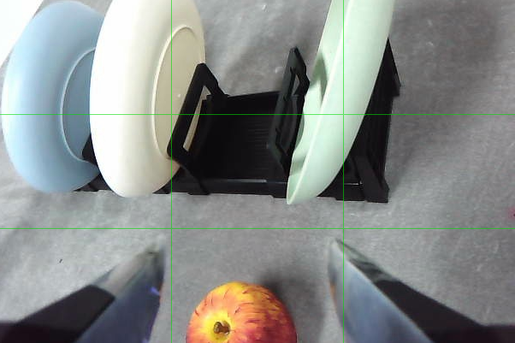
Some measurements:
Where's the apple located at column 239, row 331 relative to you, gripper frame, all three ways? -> 0.005 m left / 0.110 m down / 0.078 m forward
